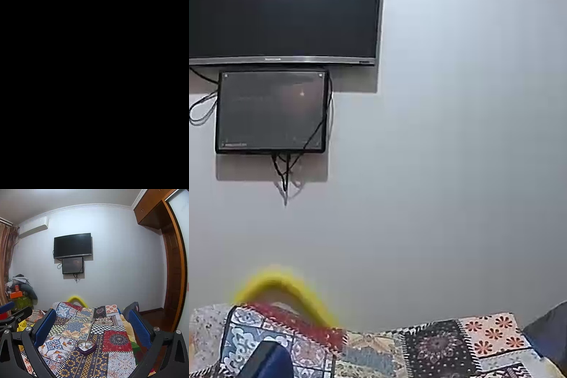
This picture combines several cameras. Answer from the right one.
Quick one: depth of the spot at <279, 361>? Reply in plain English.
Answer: The image puts the spot at <279, 361> at a depth of 0.11 m.
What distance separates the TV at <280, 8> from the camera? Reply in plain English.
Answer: From where the picture was taken, the TV at <280, 8> is about 1.45 m away.
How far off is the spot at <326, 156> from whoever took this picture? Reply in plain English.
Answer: The spot at <326, 156> lies at roughly 1.59 m from the camera.
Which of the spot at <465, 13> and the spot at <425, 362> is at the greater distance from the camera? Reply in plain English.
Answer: Comparing the spot at <465, 13> with the spot at <425, 362>, the object at greater depth is the spot at <465, 13>.
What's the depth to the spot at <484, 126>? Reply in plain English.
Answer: The camera sees the spot at <484, 126> at a depth of 1.66 m.
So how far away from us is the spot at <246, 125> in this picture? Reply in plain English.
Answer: Seen from the camera, the spot at <246, 125> lies at a depth of 1.47 m.
